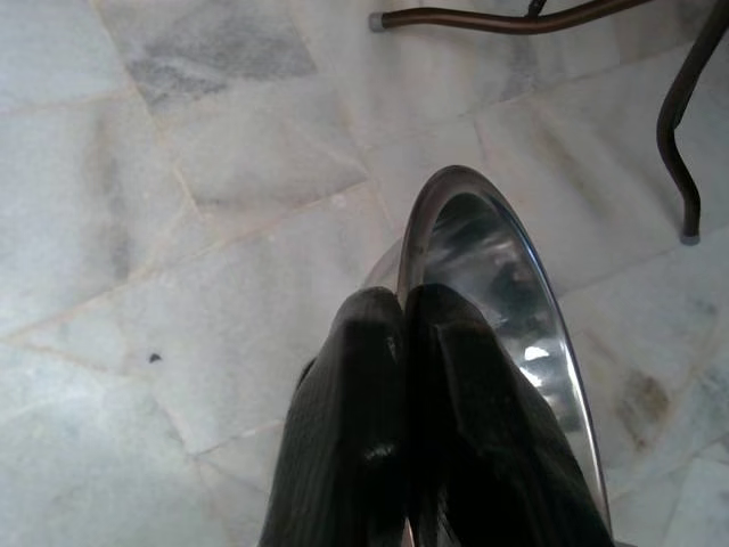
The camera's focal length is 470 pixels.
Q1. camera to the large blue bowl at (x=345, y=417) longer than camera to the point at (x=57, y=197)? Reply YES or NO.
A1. This image doesn't seem to have a large blue bowl in it.

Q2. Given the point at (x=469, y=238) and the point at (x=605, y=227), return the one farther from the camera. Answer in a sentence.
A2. When the point at (x=469, y=238) and the point at (x=605, y=227) are compared by camera distance, the farther is the point at (x=605, y=227).

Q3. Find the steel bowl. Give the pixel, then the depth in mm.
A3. (x=501, y=296), 197 mm

